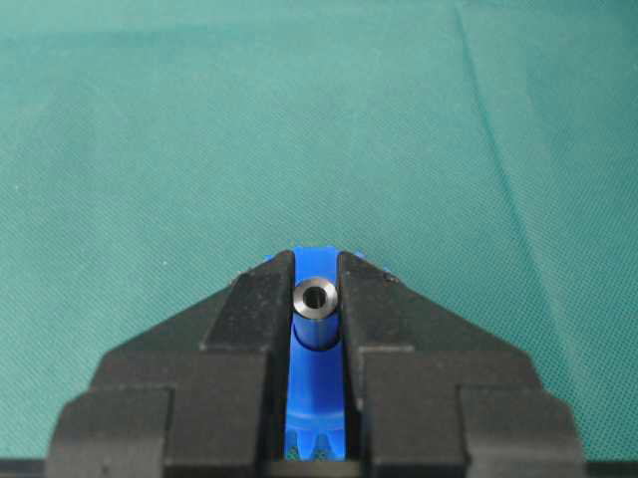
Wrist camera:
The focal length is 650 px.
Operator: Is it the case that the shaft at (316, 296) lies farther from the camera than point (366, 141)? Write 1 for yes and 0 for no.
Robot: 0
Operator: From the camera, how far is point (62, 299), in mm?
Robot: Roughly 228 millimeters.
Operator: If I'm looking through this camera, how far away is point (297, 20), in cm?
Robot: Roughly 29.0 centimeters.
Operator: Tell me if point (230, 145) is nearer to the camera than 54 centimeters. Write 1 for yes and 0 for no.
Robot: 1
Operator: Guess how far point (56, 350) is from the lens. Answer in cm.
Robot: Roughly 21.9 centimeters.
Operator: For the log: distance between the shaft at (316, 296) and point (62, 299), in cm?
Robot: Roughly 11.9 centimeters.
